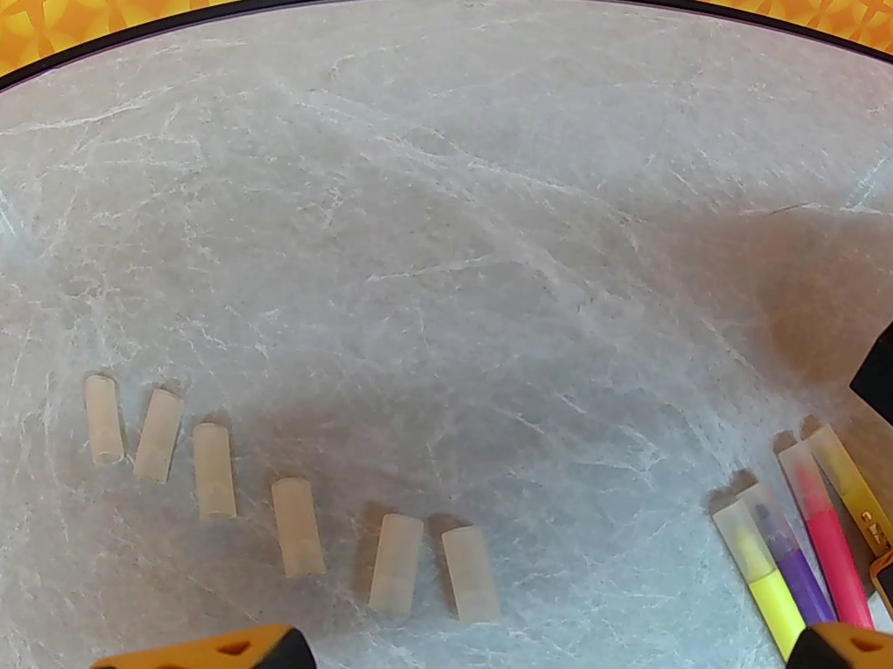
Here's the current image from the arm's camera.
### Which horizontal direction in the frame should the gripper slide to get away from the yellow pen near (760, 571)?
left

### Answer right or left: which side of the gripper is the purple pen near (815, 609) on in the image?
right

